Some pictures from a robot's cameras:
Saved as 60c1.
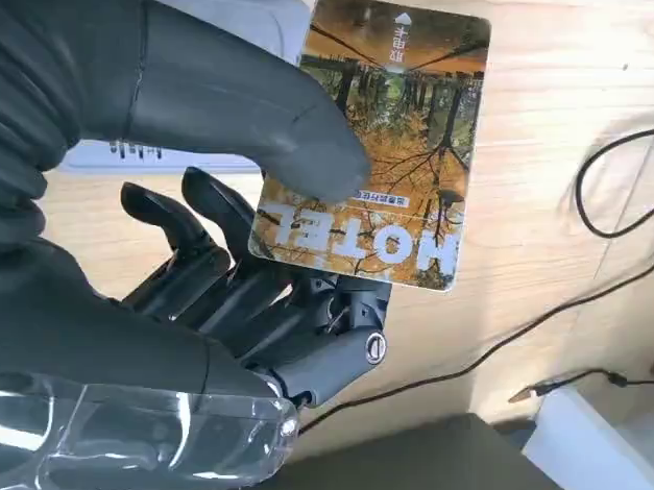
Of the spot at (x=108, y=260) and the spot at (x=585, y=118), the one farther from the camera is the spot at (x=585, y=118).
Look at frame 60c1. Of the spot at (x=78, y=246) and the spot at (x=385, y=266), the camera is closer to the spot at (x=385, y=266).
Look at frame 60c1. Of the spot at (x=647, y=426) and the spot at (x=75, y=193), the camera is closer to the spot at (x=75, y=193).
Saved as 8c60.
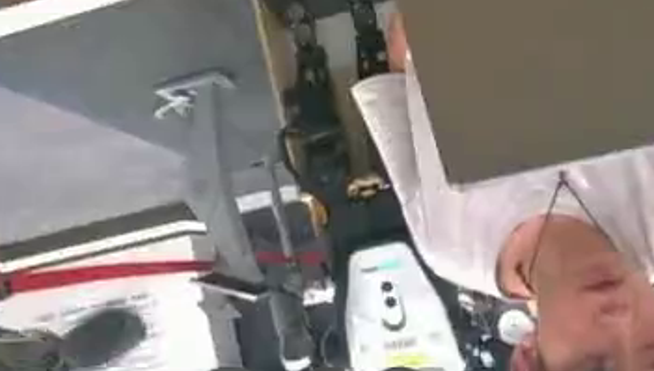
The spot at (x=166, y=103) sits 3829 millimetres from the camera.
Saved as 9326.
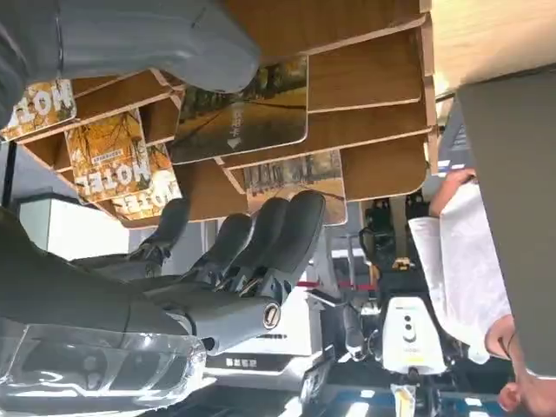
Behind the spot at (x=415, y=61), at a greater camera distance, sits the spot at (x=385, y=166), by 43 millimetres.
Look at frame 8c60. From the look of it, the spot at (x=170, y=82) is 3635 millimetres from the camera.
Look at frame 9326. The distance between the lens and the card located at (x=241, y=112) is 143 millimetres.
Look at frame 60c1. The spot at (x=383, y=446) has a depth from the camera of 440 millimetres.
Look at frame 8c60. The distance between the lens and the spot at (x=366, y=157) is 2271 millimetres.
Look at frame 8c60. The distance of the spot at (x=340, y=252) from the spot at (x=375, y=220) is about 126 millimetres.
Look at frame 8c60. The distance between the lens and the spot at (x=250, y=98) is 3939 millimetres.
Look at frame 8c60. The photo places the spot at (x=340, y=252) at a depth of 2141 millimetres.
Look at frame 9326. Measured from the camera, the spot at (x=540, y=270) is 256 millimetres away.
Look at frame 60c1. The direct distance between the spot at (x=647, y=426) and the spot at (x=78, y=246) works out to 837 millimetres.
